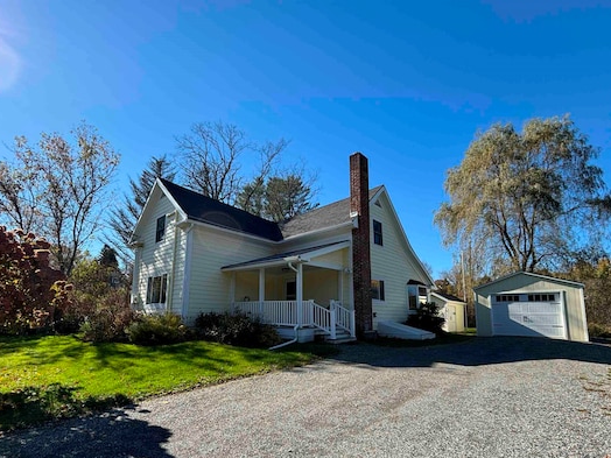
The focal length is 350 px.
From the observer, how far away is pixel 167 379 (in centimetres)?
704

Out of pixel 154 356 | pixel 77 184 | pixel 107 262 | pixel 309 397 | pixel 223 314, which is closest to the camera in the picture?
pixel 309 397

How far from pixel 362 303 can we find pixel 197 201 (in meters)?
8.70

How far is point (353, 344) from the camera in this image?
40.7 ft

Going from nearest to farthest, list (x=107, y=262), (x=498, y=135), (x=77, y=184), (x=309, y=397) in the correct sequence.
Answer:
(x=309, y=397)
(x=77, y=184)
(x=498, y=135)
(x=107, y=262)

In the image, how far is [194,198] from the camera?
16.4 metres

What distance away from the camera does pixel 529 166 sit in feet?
74.9

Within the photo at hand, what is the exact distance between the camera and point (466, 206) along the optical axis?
2351 cm

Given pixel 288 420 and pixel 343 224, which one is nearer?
pixel 288 420

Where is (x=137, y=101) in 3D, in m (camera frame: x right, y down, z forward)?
(-6.49, -4.88, 13.19)

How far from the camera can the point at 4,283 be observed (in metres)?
5.52

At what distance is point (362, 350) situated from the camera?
11.1 m

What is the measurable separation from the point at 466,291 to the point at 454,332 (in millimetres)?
9279

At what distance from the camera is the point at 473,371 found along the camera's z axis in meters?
8.34

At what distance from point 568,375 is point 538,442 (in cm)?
486

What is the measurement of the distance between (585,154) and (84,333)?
91.0ft

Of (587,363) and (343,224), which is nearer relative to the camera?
(587,363)

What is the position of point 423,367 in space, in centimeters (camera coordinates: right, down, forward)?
(276, 326, 856)

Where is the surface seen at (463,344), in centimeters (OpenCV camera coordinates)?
(582, 428, 1361)

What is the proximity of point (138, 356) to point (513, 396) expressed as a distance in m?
8.59

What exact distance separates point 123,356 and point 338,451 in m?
7.70

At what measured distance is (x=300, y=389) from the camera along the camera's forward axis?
6.42 m

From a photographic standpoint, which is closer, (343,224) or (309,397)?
(309,397)
